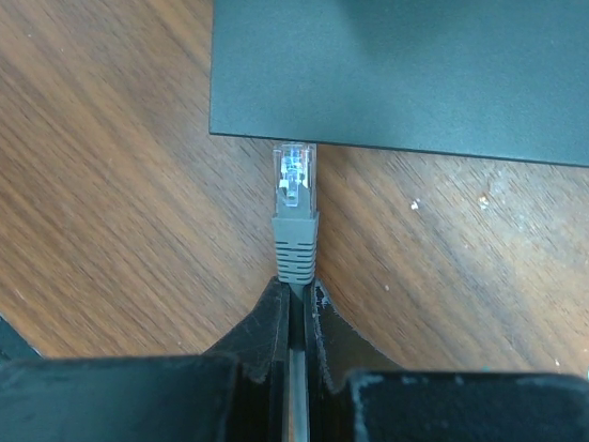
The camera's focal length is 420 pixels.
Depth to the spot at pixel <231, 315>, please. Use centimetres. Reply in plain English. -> I'd say 15.8 cm.
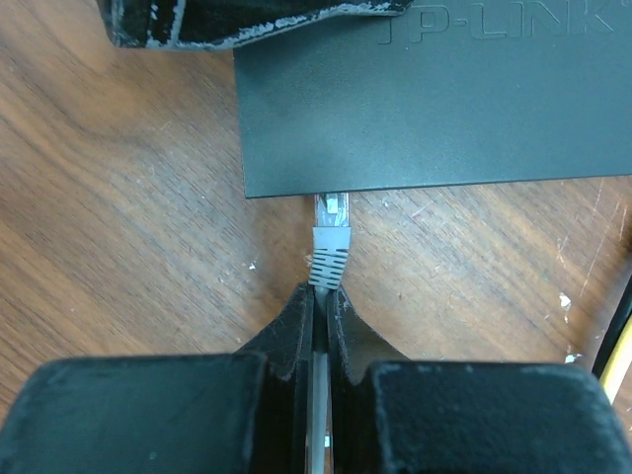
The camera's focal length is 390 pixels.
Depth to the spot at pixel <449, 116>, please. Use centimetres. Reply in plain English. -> I'd say 12.0 cm.
